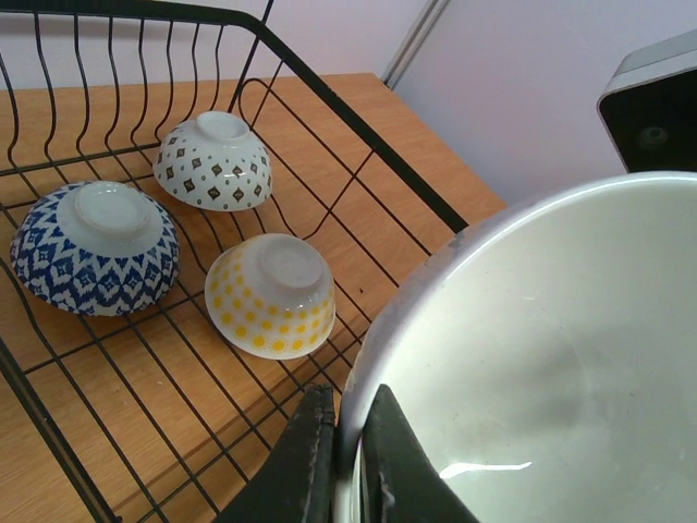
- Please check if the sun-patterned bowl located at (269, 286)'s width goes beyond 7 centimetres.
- Yep
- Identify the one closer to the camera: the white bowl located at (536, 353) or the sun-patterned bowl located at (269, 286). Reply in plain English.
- The closer one is the white bowl.
